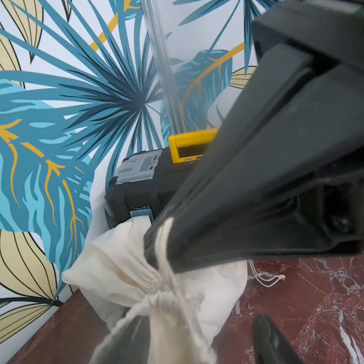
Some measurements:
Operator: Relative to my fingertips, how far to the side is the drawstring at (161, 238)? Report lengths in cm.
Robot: 1.4 centimeters to the left
